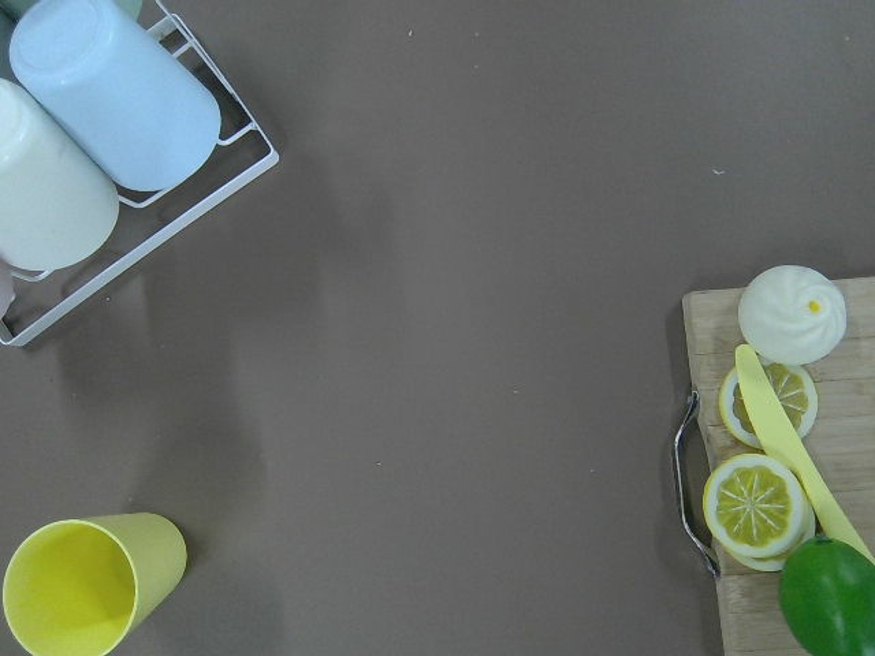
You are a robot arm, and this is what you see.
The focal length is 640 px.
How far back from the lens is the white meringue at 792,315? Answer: 14.2 inches.
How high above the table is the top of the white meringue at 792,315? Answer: 2.0 inches.
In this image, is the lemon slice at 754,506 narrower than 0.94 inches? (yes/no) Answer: No.
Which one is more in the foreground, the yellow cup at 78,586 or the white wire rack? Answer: The yellow cup.
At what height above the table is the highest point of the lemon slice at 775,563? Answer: 1.1 inches.
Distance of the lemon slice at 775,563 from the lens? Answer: 14.4 inches.
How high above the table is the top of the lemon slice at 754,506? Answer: 1.2 inches.
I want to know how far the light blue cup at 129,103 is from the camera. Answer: 12.0 inches.
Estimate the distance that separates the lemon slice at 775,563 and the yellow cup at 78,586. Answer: 16.1 inches.
